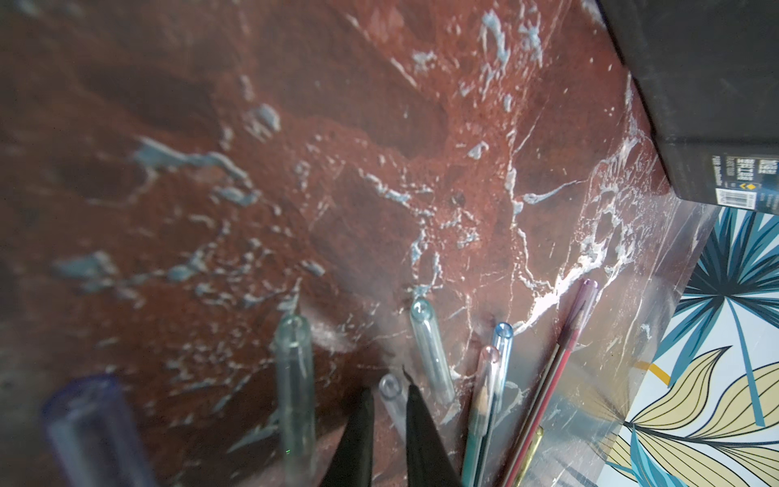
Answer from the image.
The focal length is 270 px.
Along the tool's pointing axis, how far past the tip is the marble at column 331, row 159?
About 0.6 centimeters.
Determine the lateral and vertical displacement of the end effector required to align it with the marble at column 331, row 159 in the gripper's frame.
Left 1.4 centimeters and up 7.5 centimeters.
